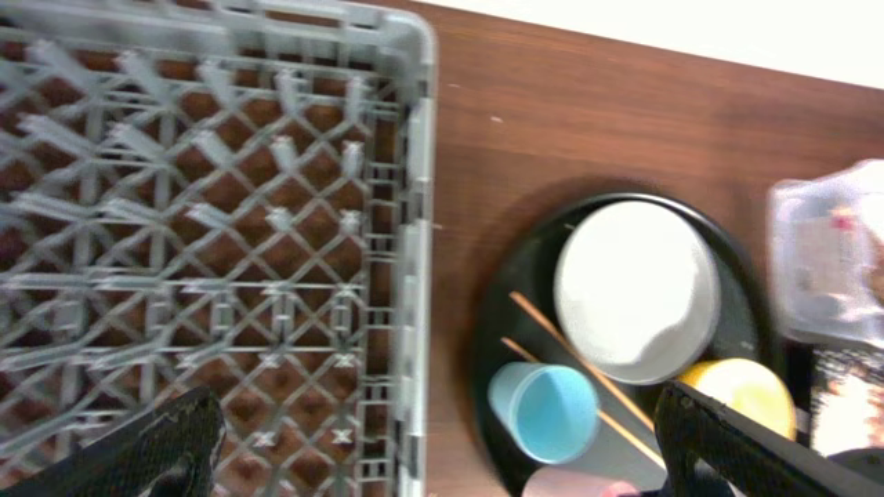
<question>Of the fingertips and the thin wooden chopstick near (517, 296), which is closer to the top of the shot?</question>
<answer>The thin wooden chopstick near (517, 296)</answer>
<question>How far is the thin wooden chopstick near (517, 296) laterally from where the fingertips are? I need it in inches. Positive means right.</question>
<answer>2.9</answer>
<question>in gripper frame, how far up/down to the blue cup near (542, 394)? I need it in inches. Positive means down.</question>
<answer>8.9</answer>
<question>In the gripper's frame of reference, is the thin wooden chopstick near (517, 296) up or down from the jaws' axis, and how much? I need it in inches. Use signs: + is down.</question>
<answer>6.6</answer>
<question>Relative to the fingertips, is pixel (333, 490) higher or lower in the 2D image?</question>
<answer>Lower</answer>
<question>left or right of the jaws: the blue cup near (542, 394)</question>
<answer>right</answer>
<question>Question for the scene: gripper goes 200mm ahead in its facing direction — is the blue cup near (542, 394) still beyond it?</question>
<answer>Yes</answer>
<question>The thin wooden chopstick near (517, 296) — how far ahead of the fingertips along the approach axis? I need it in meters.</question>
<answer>0.313</answer>
